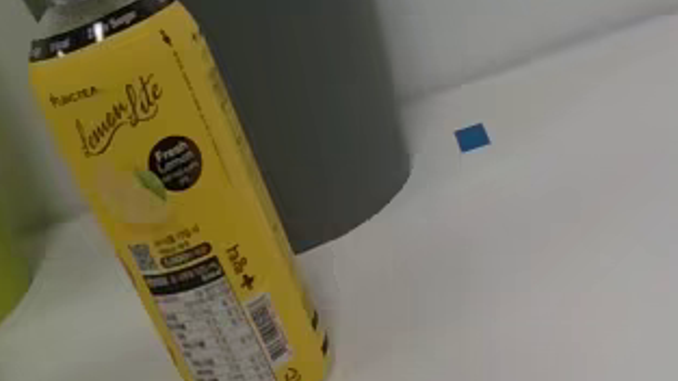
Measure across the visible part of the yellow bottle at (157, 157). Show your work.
True span: about 6.0 cm
Endpoints: (83, 190), (239, 123)
Span in the image = sqrt((239 - 83)^2 + (190 - 123)^2) = 170 px
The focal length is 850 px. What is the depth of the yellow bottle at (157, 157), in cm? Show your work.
Distance from the camera = focal length * true span / span in the image = 850 * 6.0 / 170 = 30.0 cm
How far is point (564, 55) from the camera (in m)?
0.607
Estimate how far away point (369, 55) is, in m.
0.463
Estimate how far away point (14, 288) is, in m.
0.545
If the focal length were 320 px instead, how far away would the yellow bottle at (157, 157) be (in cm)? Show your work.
Distance from the camera = focal length * true span / span in the image = 320 * 6.0 / 170 = 11.3 cm
